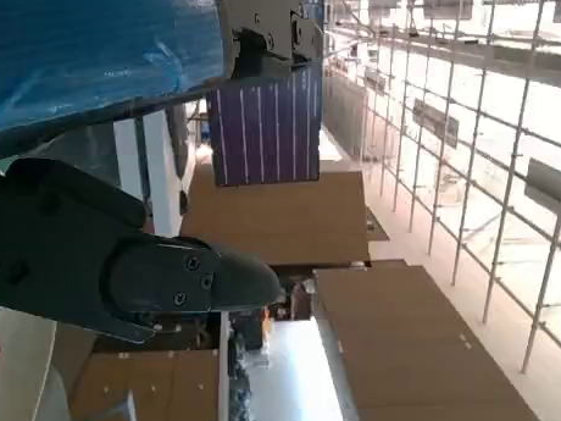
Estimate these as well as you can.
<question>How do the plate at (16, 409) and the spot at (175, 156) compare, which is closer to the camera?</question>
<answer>the plate at (16, 409)</answer>
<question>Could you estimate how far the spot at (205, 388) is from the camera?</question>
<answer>around 173.8 cm</answer>
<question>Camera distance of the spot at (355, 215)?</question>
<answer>around 266.5 cm</answer>
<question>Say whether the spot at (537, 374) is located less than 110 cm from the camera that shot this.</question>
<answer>no</answer>
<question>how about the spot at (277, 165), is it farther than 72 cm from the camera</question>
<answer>yes</answer>
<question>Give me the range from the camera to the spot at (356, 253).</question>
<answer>around 255.4 cm</answer>
